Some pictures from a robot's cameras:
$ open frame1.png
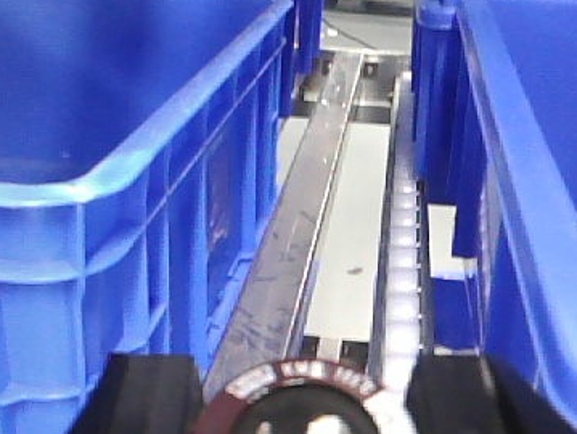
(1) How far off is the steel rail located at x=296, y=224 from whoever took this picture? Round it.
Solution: 22 in.
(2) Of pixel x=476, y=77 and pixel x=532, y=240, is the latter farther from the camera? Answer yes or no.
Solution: No.
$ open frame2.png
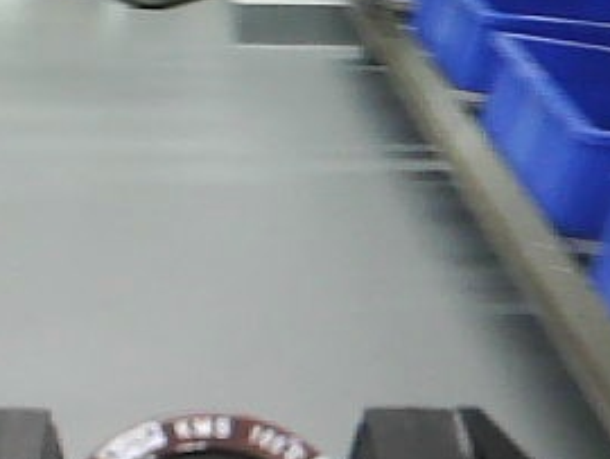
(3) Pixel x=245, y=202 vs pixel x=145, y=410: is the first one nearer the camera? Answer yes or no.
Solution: No.
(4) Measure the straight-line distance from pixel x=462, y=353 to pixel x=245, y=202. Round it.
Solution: 23 in.
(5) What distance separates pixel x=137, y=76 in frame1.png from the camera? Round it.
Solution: 25 in.
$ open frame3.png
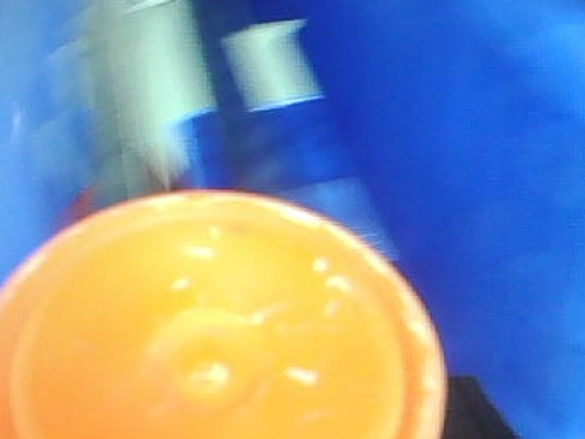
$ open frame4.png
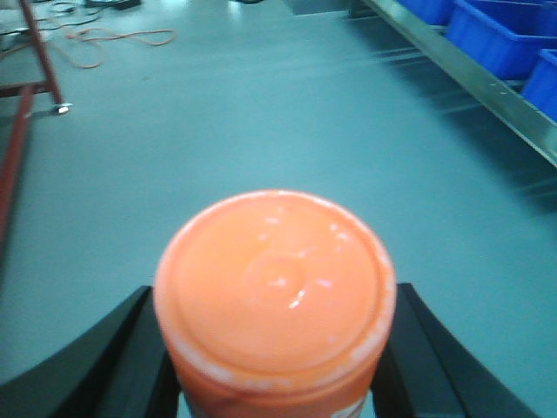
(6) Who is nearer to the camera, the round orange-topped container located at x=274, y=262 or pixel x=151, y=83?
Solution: The round orange-topped container located at x=274, y=262.
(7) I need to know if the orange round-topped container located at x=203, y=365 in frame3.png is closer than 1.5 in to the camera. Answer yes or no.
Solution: No.
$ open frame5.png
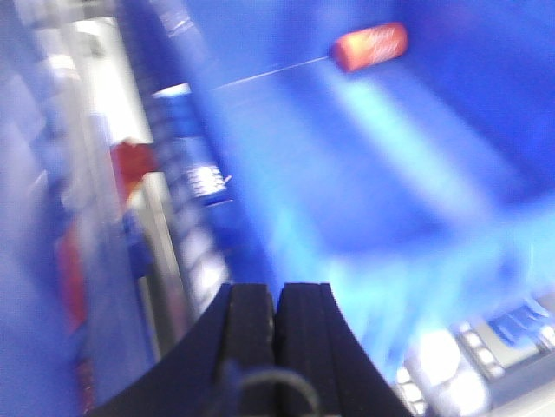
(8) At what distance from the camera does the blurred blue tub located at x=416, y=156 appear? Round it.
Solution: 18 in.
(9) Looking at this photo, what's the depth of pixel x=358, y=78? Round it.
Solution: 22 in.
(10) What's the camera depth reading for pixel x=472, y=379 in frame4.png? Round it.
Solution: 3 in.
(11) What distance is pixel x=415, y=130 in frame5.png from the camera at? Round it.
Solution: 20 in.
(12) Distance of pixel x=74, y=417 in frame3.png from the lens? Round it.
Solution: 3 in.
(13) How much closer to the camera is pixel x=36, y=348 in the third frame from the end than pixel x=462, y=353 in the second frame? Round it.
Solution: 72 in.
